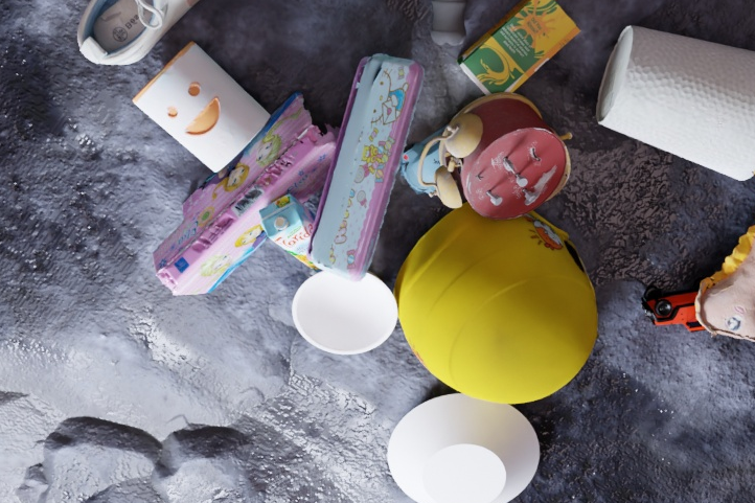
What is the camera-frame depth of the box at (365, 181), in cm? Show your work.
Edge pixels: (393, 55), (334, 273)
Real span parallel to the image plane ≈ 21.8 cm
Span in the image = √((393 - 334)² + (273 - 55)²) = 226 px
Focal length ≈ 960 px
Depth = focal length × real span / span in the image = 960 × 21.8 / 226 = 92.6 cm
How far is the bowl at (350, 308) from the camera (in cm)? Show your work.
Edge pixels: (290, 311), (397, 311)
Real span parallel to the image plane ≈ 11.5 cm
Span in the image = 397 - 290 = 107 px
Depth = focal length × real span / span in the image = 960 × 11.5 / 107 = 103.2 cm
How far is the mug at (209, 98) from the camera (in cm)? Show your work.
Edge pixels: (161, 70), (243, 149)
Real span parallel to the image plane ≈ 11.3 cm
Span in the image = √((243 - 161)² + (149 - 70)²) = 114 px
Depth = focal length × real span / span in the image = 960 × 11.3 / 114 = 95.2 cm
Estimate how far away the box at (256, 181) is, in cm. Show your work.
Edge pixels: (168, 289), (330, 129)
Real span parallel to the image plane ≈ 23.3 cm
Span in the image = √((330 - 168)² + (289 - 129)²) = 228 px
Depth = focal length × real span / span in the image = 960 × 23.3 / 228 = 98.1 cm
